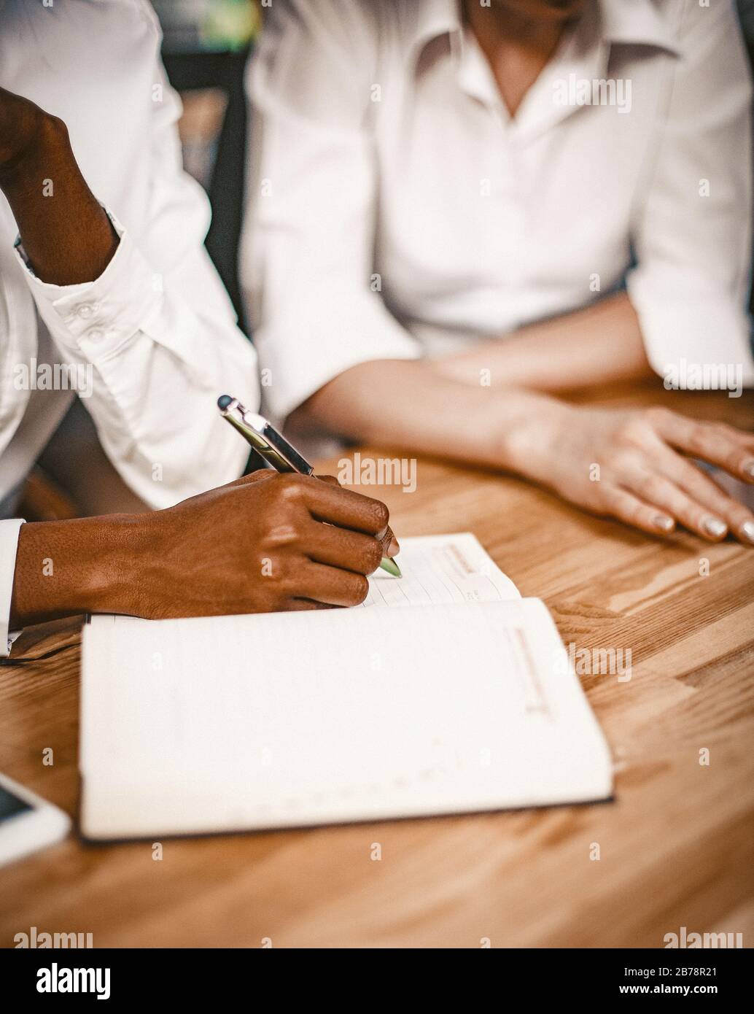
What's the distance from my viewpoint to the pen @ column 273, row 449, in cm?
About 59.0 cm
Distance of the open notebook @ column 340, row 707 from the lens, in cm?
About 49.7 cm
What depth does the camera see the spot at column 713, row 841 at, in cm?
About 47.2 cm
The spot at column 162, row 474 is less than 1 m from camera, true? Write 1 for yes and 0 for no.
1
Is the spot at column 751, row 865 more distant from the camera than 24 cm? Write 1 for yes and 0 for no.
1
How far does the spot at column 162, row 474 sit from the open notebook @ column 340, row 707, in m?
About 0.291 m
